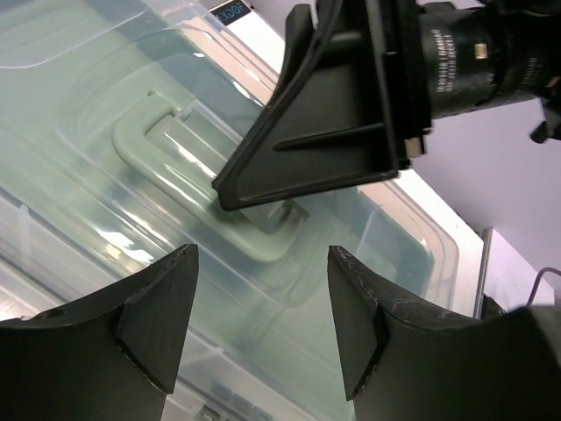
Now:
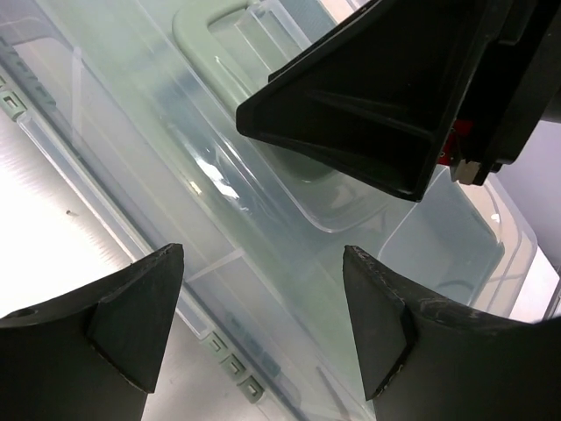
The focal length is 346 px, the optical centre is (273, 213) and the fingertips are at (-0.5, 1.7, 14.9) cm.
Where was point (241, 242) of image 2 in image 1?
[217, 339]
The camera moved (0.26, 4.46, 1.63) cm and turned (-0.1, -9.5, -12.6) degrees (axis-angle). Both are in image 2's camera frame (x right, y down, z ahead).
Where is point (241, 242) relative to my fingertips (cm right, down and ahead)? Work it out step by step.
Same point in image 1: (217, 339)
Lens distortion: small
With the camera's turn undone = (217, 339) rotated by (0.1, 9.5, 12.6) degrees = (249, 327)
Disparity in y = 327 - 242 = 85 px
Pixels from centre = 327 - 213 = 114 px
Depth = (focal length × move down - pixels from centre × move ahead) / disparity = (346 × 4.46 - 114 × 1.63) / 85 = (1543.16 - 185.82) / 85 = 1357.34 / 85 = 16.0 cm
Right of the camera = (x - centre x) × depth / focal length = (241 - 273) × 16.0 / 346 = -1.5 cm
Down from the camera = (y - centre y) × depth / focal length = (242 - 213) × 16.0 / 346 = 1.3 cm
Offset = (right, down, depth) - fingertips = (-1.5, 1.3, 16.0) - (-0.5, 1.7, 14.9) = (-1.0, -0.4, 1.1) cm
Between the fingers? maybe
